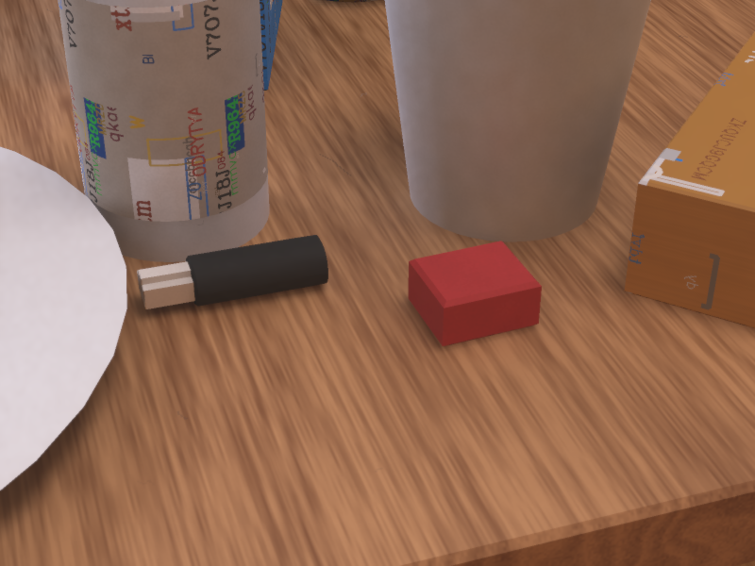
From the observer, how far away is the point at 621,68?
0.41 meters

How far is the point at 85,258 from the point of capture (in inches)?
15.59

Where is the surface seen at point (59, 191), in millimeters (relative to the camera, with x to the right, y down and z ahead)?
(-101, -29, 427)

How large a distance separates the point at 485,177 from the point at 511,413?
0.291 feet

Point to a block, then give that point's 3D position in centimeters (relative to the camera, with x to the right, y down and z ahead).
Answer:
[474,292], at (2.7, 0.3, 37.8)

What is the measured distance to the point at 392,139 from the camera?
490mm

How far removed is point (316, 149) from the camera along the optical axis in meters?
0.48

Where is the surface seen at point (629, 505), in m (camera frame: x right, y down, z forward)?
(0.062, 0.055, 0.330)

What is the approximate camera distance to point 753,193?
37.9 centimetres

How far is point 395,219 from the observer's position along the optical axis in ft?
1.45

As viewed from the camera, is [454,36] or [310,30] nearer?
[454,36]

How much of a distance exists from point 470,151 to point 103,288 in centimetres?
11.9

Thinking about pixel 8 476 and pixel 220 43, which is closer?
pixel 8 476

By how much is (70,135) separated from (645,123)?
0.21 m

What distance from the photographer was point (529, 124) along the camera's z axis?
40.1 cm

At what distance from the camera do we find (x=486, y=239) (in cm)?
43.1

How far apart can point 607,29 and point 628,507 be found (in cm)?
14.2

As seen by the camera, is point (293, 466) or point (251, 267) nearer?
point (293, 466)
